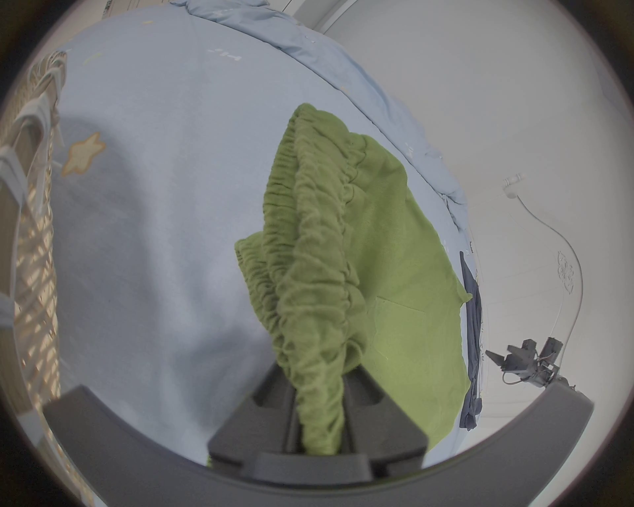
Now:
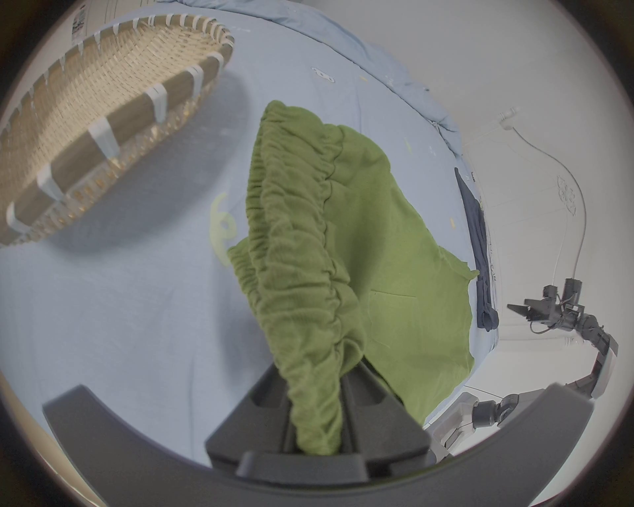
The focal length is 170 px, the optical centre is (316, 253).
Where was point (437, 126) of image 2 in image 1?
[445, 199]
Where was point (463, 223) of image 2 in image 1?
[464, 326]
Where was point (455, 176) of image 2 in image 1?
[460, 263]
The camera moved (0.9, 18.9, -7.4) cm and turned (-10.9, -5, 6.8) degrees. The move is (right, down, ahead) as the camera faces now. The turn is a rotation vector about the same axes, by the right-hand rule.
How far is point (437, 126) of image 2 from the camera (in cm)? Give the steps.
Same point in image 1: (445, 199)
Lens distortion: too large to triangulate
Depth by eye ≈ 59.1 cm
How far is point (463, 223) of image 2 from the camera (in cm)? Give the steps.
Same point in image 1: (464, 326)
Lens distortion: too large to triangulate
Depth by eye ≈ 44.8 cm
